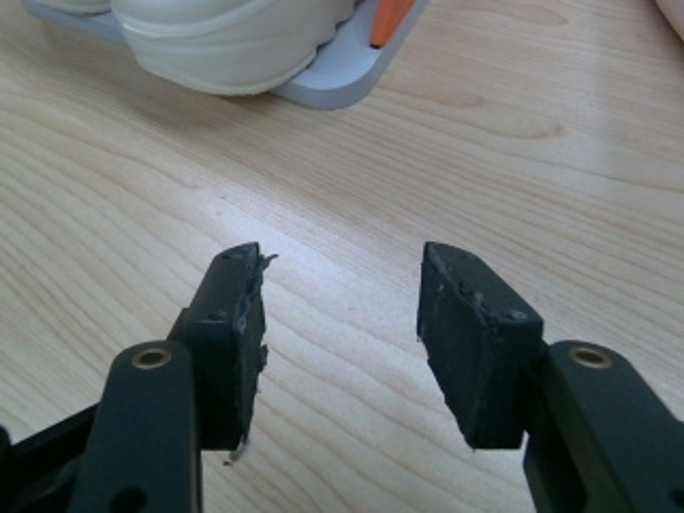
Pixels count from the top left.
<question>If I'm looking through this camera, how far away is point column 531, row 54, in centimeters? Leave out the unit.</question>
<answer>21.0</answer>
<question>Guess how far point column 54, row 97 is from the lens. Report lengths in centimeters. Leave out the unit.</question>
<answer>23.4</answer>
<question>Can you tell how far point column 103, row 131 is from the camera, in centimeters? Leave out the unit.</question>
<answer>21.9</answer>
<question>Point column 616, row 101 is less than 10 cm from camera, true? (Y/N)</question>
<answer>N</answer>
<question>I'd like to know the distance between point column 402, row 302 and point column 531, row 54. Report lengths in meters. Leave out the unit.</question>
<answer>0.129</answer>
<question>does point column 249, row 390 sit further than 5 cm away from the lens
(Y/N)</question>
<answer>Y</answer>
